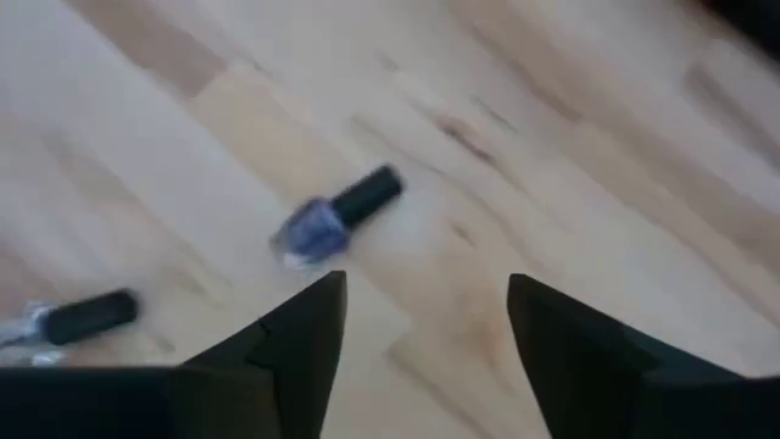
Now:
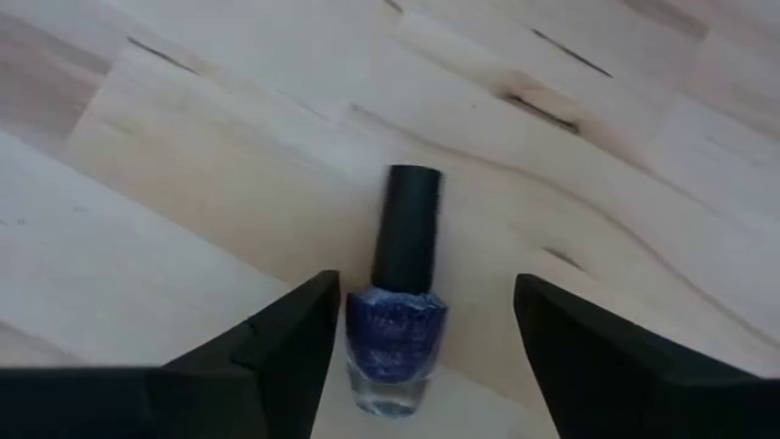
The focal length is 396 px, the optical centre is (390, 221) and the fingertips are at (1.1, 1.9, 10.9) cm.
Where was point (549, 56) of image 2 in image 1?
[480, 113]
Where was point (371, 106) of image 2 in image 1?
[365, 120]
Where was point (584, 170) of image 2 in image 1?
[487, 184]
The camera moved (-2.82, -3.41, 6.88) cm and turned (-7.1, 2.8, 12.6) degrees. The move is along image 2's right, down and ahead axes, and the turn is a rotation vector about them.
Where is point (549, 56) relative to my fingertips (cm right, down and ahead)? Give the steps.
Match in image 1: (480, 113)
Lens distortion: small
With the camera's turn undone = (480, 113) rotated by (7.1, -2.8, -12.6) degrees = (432, 44)
Shift in x = 432 - 549 = -117 px
Pixels from centre = 432 - 390 = 42 px
Depth = (focal length · move right - pixels from centre · move ahead) / shift = (396 · (-2.82) - 42 · 6.88) / (-117) = (-1116.72 - 288.96) / (-117) = -1405.68 / (-117) = 12.0 cm
Right of the camera = (x - centre x) · depth / focal length = (549 - 390) · 12.0 / 396 = 4.8 cm
Down from the camera = (y - centre y) · depth / focal length = (56 - 221) · 12.0 / 396 = -5.0 cm
From the fingertips = (right, down, depth) - fingertips = (4.8, -5.0, 12.0) - (1.1, 1.9, 10.9) = (3.7, -6.9, 1.1) cm
Is that point where the fingertips would close? no
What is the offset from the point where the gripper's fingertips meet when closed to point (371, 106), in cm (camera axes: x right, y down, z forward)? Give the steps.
Match in image 1: (365, 120)
Lens distortion: small
With the camera's turn undone = (365, 120) rotated by (7.1, -2.8, -12.6) degrees = (316, 76)
Shift in x = 316 - 371 = -55 px
Pixels from centre = 316 - 390 = -74 px
Depth = (focal length · move right - pixels from centre · move ahead) / shift = (396 · (-2.82) - (-74) · 6.88) / (-55) = (-1116.72 - (-509.12)) / (-55) = -607.6 / (-55) = 11.0 cm
Right of the camera = (x - centre x) · depth / focal length = (371 - 390) · 11.0 / 396 = -0.5 cm
Down from the camera = (y - centre y) · depth / focal length = (106 - 221) · 11.0 / 396 = -3.2 cm
From the fingertips = (right, down, depth) - fingertips = (-0.5, -3.2, 11.0) - (1.1, 1.9, 10.9) = (-1.6, -5.1, 0.1) cm
Is that point where the fingertips would close? no
